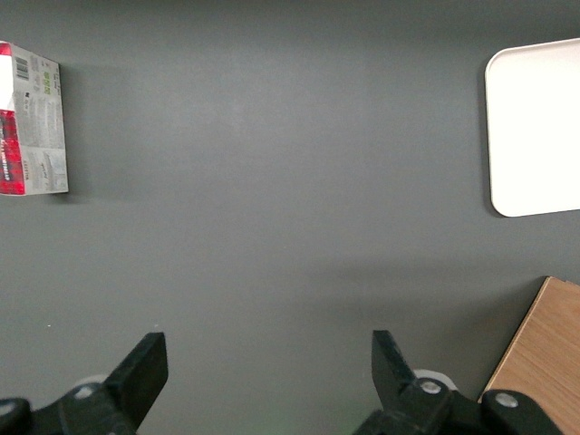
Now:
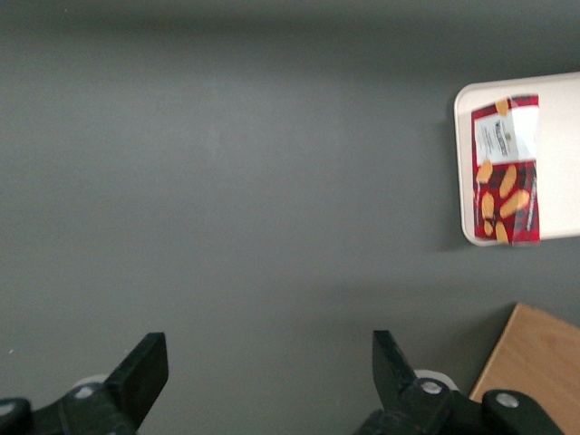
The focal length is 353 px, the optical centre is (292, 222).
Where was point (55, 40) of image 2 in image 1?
[76, 16]
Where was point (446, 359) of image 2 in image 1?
[472, 332]
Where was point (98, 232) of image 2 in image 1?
[125, 209]
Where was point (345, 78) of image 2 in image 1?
[370, 46]
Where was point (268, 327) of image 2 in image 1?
[294, 301]
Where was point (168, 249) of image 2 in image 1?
[193, 225]
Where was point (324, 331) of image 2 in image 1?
[350, 304]
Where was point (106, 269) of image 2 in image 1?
[134, 246]
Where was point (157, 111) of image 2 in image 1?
[179, 86]
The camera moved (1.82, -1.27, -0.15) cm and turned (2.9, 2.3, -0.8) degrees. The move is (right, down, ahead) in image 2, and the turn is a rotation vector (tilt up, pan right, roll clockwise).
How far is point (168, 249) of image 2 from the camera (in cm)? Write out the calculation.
In image 1: (193, 225)
Lens distortion: small
With the camera's turn undone = (193, 225) rotated by (-2.9, -2.3, 0.8) degrees = (177, 242)
Disparity in x = 177 - 168 = 9 px, too small to triangulate
Estimated depth ≈ 60.4 cm
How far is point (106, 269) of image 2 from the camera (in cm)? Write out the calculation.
In image 1: (134, 246)
Lens distortion: small
With the camera's turn undone = (134, 246) rotated by (-2.9, -2.3, 0.8) degrees = (115, 262)
Disparity in x = 115 - 106 = 9 px, too small to triangulate
Estimated depth ≈ 60.7 cm
